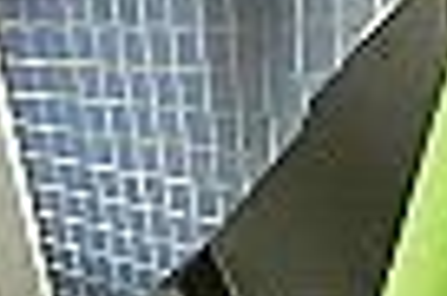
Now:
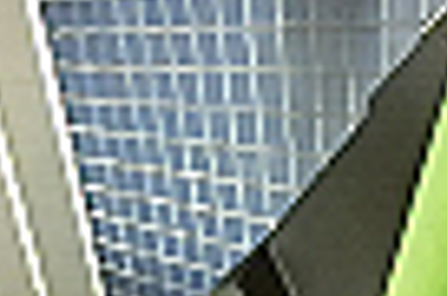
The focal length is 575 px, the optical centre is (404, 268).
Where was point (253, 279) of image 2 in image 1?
[194, 280]
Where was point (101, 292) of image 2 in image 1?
[48, 293]
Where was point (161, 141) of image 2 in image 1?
[112, 140]
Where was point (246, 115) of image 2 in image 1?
[200, 115]
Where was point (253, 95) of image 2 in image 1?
[207, 96]
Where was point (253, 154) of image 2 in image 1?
[206, 154]
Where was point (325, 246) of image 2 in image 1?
[267, 247]
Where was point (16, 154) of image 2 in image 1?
out of view
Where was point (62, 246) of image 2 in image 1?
[8, 246]
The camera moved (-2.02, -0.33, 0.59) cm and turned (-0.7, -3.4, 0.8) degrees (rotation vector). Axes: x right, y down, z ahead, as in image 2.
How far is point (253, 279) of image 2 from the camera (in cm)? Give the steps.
Same point in image 1: (194, 280)
Lens distortion: small
Without the rotation = (194, 280) rotated by (0.7, 3.4, -0.8) degrees = (232, 275)
Shift in x = 232 - 253 = -21 px
Pixels from centre = 232 - 404 = -172 px
Depth = (focal length * move right - pixels from centre * move ahead) / shift = (575 * (-2.02) - (-172) * 0.59) / (-21) = (-1161.5 - (-101.48)) / (-21) = -1060.02 / (-21) = 50.5 cm
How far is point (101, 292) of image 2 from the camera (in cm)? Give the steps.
Same point in image 1: (48, 293)
Lens distortion: small
Without the rotation = (48, 293) rotated by (0.7, 3.4, -0.8) degrees = (94, 290)
Shift in x = 94 - 101 = -7 px, too small to triangulate
Depth by eye ~ 116.5 cm
